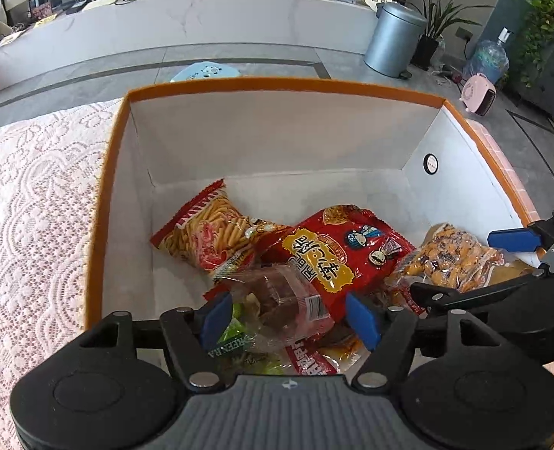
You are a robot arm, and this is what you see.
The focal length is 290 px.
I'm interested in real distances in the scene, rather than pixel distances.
Prompt: Straight-line distance, the spot at pixel (425, 81) to the spot at pixel (324, 64)? A rough figure will do. Write numbers in words.
Response: six hundred seventy-three millimetres

Prompt: i need the depth for the spot at pixel (367, 115)
A rough figure will do. Write numbers in words.
Response: two hundred forty-four millimetres

Prompt: closest to cam between the spot at pixel (176, 100) and the spot at pixel (351, 108)?
Response: the spot at pixel (176, 100)

Prompt: Is the spot at pixel (127, 56) or the spot at pixel (515, 183) the nearer one?
Response: the spot at pixel (515, 183)

Prompt: I'd like to know the distance between the spot at pixel (351, 108) and the spot at pixel (127, 56). A rough figure will do. Write numbers in words.
Response: one thousand four hundred ninety-seven millimetres

Prompt: How far into the scene is the spot at pixel (425, 81), counting from the camera? A rough figure will do. Write numbers in words.
Response: one thousand four hundred fourteen millimetres

Prompt: depth from camera for the spot at pixel (324, 64)
A rough figure will do. Write numbers in words.
Response: one thousand two hundred ninety-three millimetres

